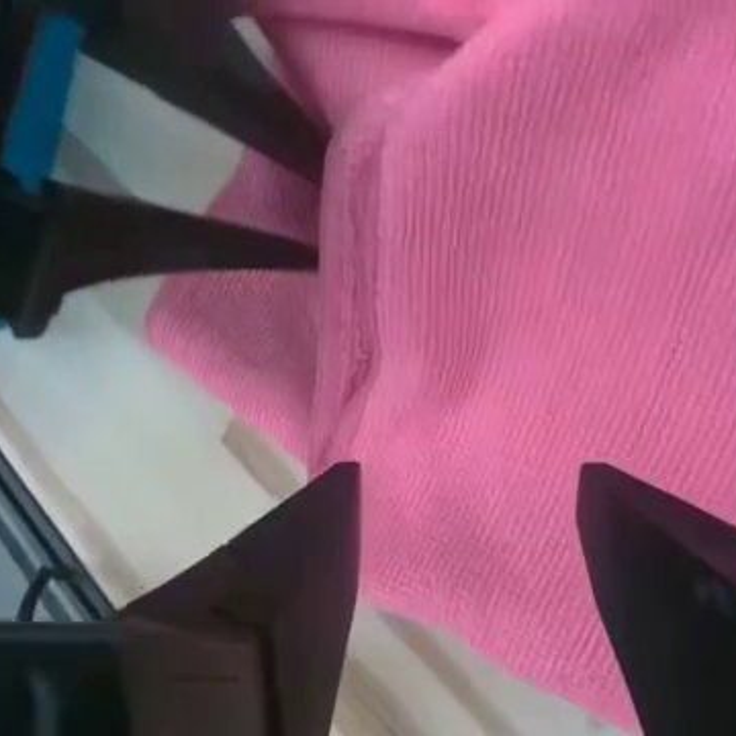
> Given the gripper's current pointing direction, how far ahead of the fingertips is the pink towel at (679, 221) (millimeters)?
44 mm
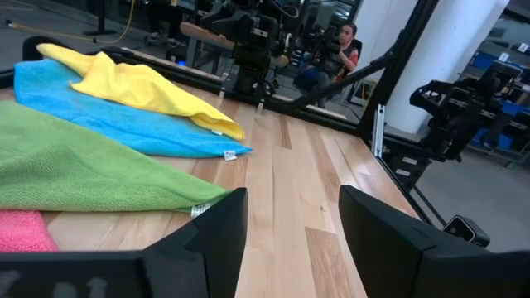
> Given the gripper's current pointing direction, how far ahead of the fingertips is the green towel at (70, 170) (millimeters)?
164 mm
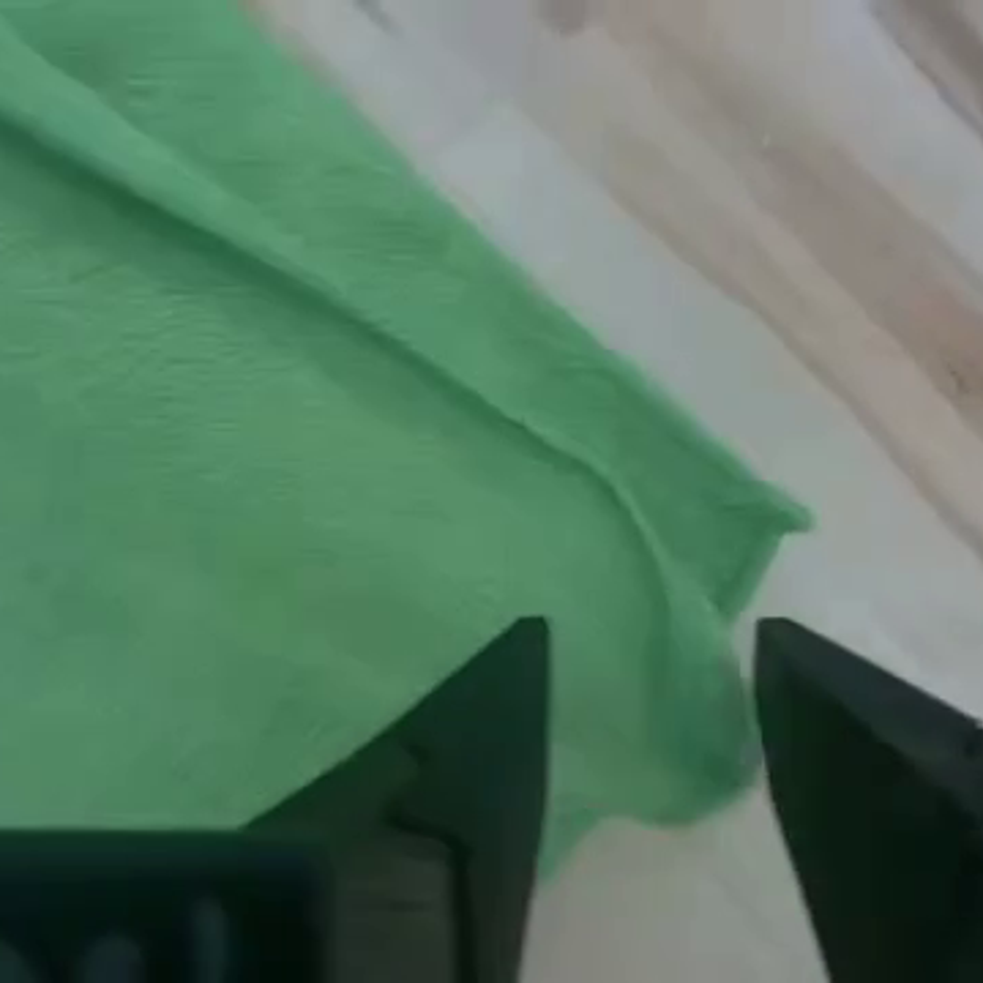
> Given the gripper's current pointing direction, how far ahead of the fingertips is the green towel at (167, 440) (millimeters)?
42 mm
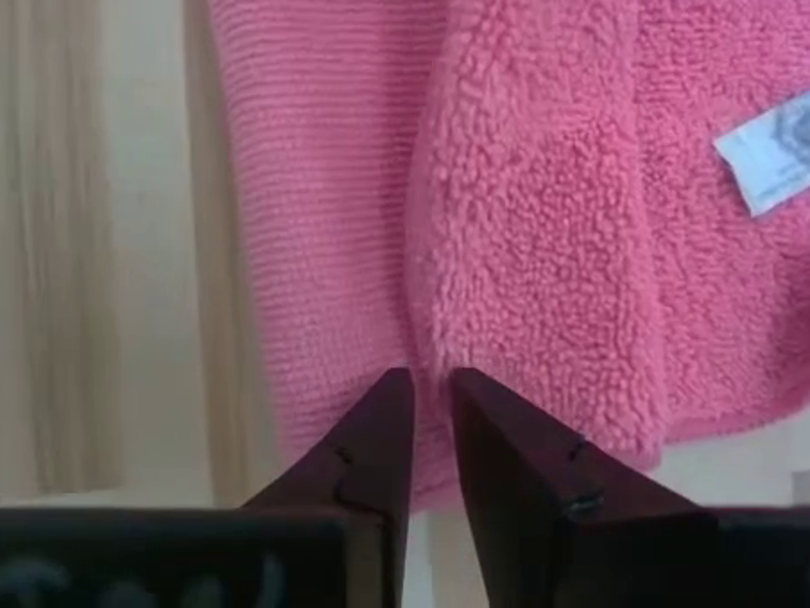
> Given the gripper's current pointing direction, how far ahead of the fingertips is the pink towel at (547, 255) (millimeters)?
18 mm
